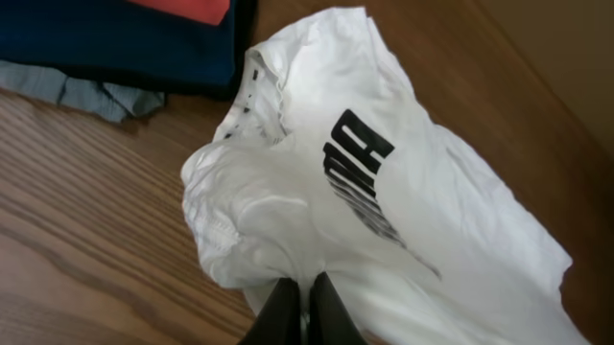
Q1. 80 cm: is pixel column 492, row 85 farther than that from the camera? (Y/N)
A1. N

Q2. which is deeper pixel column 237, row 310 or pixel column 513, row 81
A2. pixel column 513, row 81

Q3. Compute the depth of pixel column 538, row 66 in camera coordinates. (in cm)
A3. 58.2 cm

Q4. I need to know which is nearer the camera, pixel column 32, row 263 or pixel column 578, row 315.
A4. pixel column 32, row 263

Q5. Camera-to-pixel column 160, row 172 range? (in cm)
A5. 30.7 cm

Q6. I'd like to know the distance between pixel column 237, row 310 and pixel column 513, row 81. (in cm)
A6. 58.8 cm

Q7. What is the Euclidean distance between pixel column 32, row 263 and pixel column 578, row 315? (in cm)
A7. 86.1 cm

